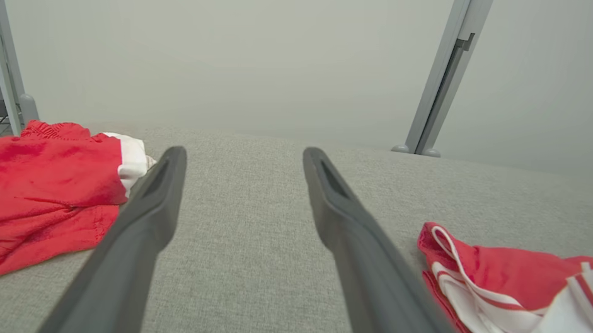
sensor-to-point (365,144) distance: 763 mm.
estimated 3D distance, point (365,144) to point (188,60): 458 mm.
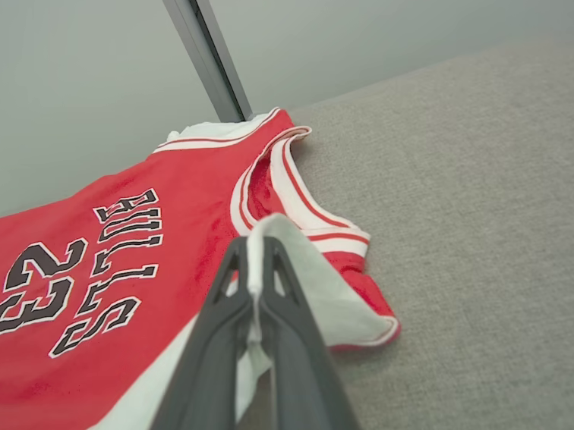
sensor-to-point (108,313) distance: 234 mm.
estimated 3D distance, point (361,193) to point (483,254): 85 mm.
